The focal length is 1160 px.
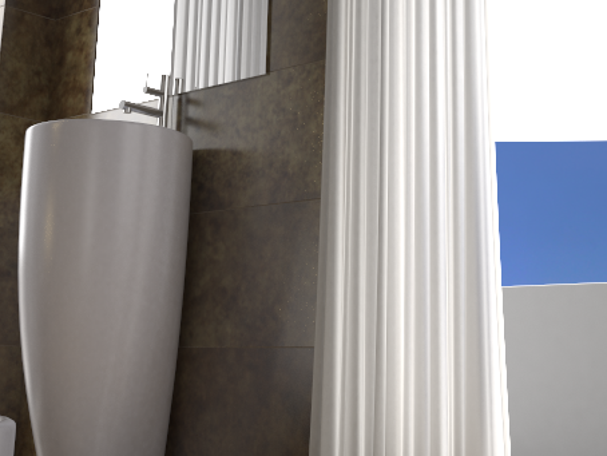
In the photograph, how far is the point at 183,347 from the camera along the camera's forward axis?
317cm

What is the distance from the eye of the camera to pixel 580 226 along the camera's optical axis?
16772mm

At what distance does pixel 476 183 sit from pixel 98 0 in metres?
1.65

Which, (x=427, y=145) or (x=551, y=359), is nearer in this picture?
(x=427, y=145)

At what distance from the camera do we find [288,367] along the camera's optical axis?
2903mm

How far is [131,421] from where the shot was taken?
2959 mm

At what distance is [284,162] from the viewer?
2995mm

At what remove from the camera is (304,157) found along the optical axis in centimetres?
295

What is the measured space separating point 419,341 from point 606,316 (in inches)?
111

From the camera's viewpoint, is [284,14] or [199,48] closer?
[284,14]

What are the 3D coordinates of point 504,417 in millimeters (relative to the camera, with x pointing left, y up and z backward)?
(-402, -372, -2451)

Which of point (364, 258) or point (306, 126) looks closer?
point (364, 258)

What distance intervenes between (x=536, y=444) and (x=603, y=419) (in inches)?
13.6

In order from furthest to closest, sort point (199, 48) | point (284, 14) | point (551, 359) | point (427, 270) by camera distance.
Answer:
point (551, 359), point (199, 48), point (284, 14), point (427, 270)

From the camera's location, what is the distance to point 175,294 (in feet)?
9.98

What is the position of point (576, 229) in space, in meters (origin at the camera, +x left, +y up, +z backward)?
(-3.84, 0.03, -16.77)

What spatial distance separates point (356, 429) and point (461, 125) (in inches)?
28.1

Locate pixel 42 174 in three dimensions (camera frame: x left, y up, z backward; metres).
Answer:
(0.67, 0.14, -2.95)

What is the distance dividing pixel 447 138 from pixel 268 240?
61 centimetres

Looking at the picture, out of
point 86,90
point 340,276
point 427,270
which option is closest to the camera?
point 427,270

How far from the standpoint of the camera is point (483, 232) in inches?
99.9

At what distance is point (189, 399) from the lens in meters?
3.13

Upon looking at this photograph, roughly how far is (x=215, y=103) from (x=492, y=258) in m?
1.01
